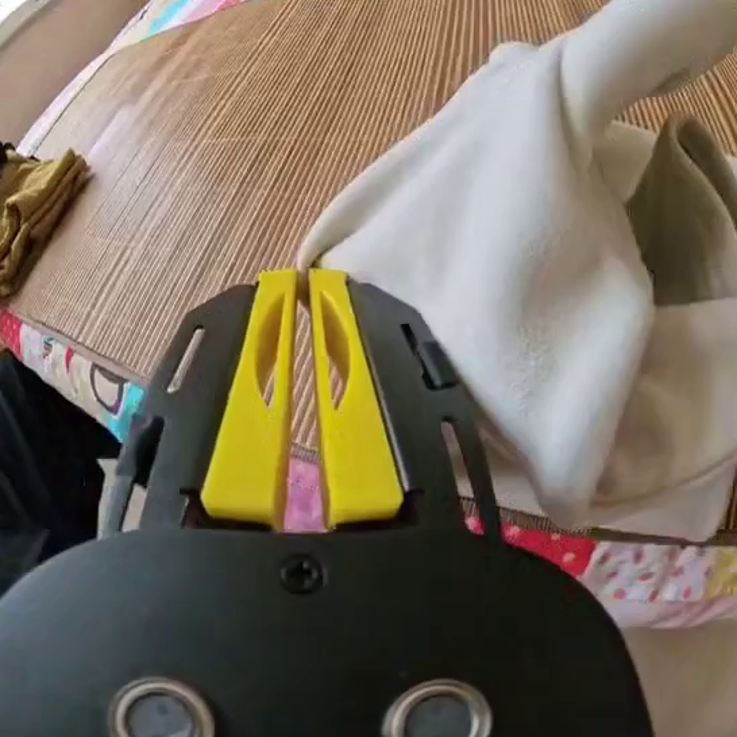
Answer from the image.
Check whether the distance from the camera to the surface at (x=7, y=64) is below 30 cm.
no
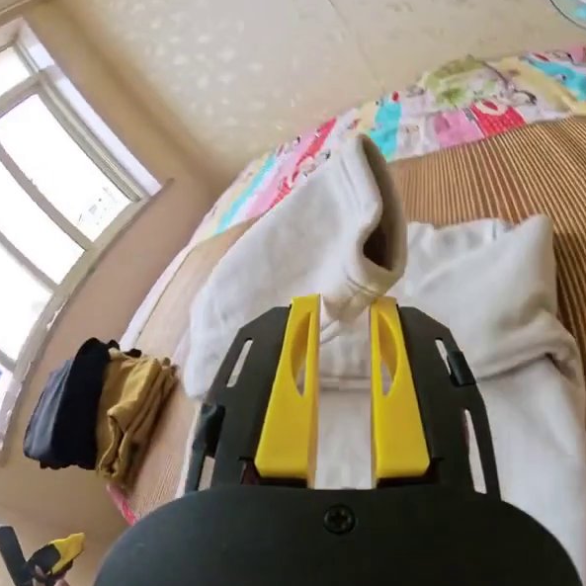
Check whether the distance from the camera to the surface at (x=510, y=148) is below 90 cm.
yes
